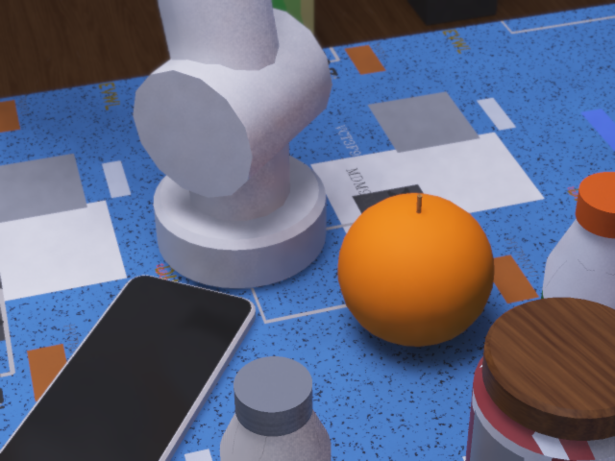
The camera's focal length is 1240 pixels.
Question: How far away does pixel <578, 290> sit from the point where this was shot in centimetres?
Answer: 53.0 centimetres.

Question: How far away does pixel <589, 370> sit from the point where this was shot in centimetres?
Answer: 43.6 centimetres.

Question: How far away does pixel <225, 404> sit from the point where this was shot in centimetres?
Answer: 62.0 centimetres.

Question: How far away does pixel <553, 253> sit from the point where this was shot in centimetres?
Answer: 54.7 centimetres.

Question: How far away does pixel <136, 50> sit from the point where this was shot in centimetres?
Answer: 272.7 centimetres.

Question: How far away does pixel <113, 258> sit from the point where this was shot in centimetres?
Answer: 71.3 centimetres.

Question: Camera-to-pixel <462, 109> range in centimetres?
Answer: 83.6 centimetres.

